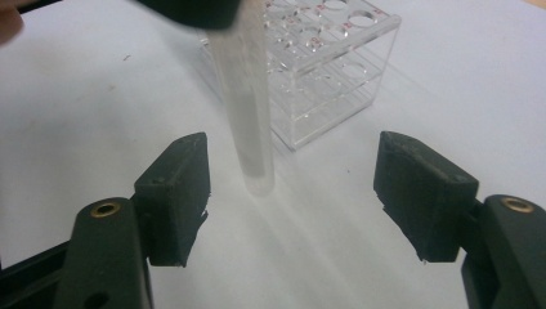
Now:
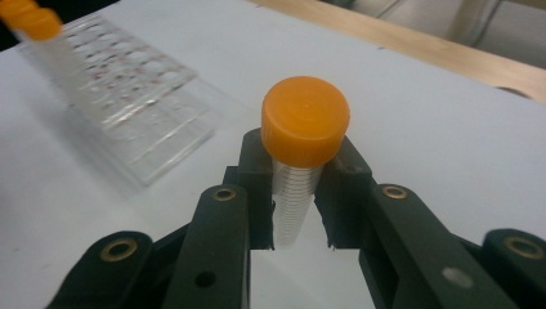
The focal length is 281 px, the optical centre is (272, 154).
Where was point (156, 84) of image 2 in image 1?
[348, 28]
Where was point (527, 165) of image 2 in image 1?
out of view
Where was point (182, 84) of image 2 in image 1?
[377, 36]
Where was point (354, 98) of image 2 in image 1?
out of view
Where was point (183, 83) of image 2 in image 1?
[379, 34]
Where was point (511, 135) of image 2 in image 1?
out of view
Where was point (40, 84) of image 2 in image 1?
hidden
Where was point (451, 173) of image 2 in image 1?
out of view
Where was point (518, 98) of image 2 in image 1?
out of view
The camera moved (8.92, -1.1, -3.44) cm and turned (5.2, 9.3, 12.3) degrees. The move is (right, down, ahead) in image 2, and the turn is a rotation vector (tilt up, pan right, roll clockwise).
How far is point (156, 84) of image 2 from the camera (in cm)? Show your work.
In image 1: (348, 28)
Lens distortion: small
Without the rotation = (348, 28) rotated by (-5.2, -9.3, -12.3) degrees = (275, 52)
Parallax in x = 275 - 156 = 119 px
Pixels from centre = 275 - 272 = 3 px
Depth = (focal length * move right - pixels from centre * move ahead) / parallax = (281 * 8.92 - 3 * (-3.44)) / 119 = (2506.52 - (-10.32)) / 119 = 2516.84 / 119 = 21.1 cm
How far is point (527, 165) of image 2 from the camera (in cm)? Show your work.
In image 1: out of view, so can't triangulate
Depth by eye: about 23.7 cm
